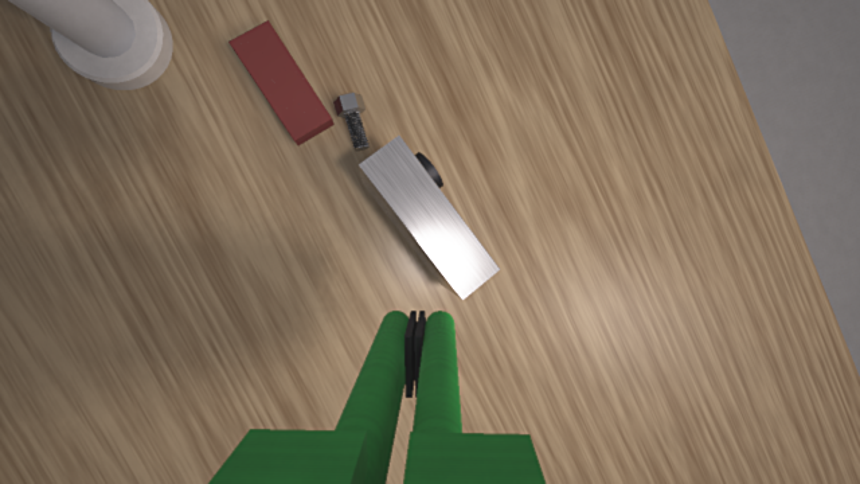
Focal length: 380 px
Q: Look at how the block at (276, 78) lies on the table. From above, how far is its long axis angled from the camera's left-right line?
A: 57 degrees.
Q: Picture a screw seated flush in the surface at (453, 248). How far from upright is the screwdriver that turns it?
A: 0 degrees.
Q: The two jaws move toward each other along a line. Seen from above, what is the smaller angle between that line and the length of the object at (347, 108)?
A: 74 degrees.
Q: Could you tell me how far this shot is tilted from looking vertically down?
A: 9 degrees.
